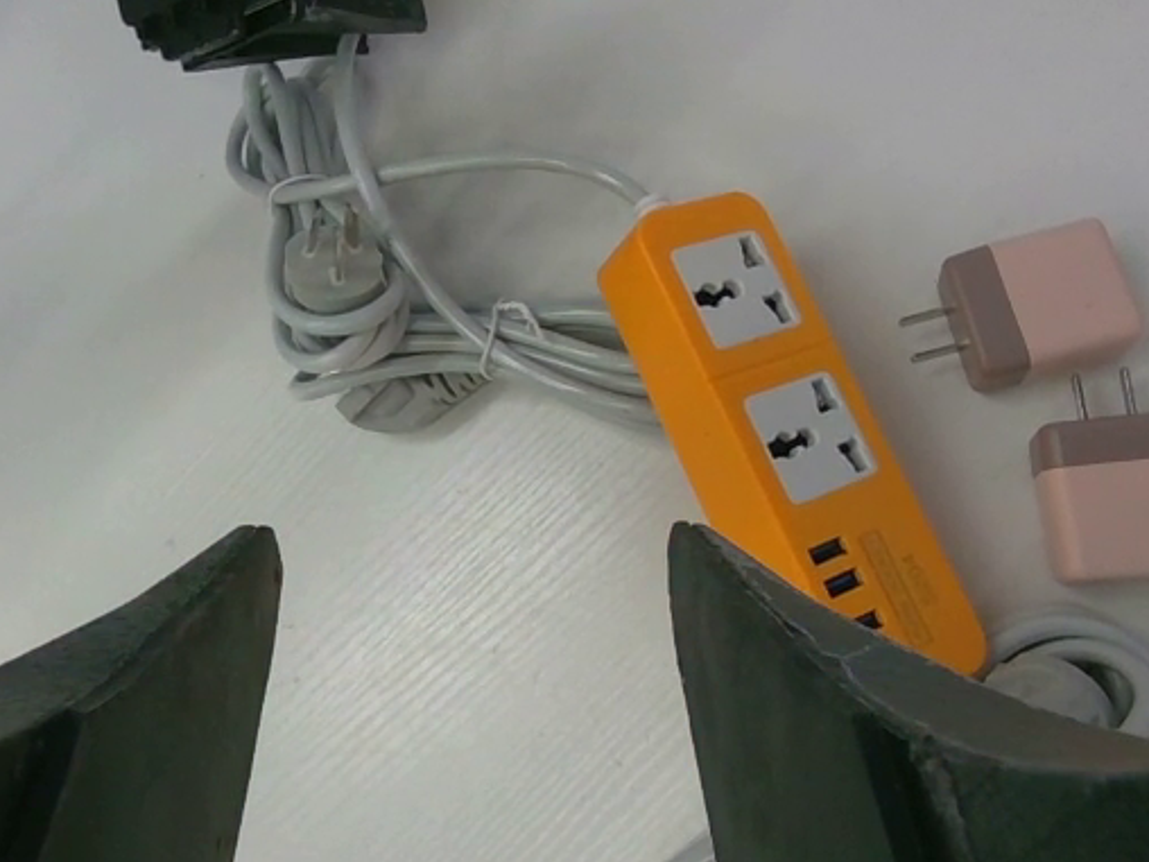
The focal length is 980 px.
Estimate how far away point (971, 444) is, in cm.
31.0
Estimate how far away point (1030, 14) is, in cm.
33.3
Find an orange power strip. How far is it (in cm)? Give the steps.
Pixel: (792, 471)
Endpoints: (700, 499), (869, 412)
Apparent size = sqrt((869 - 700)^2 + (499 - 412)^2) = 190 px
True size ≈ 5.6 cm
Distance from the camera = focal length * true size / apparent size = 980 * 5.6 / 190 = 28.9 cm
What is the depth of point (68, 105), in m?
0.499
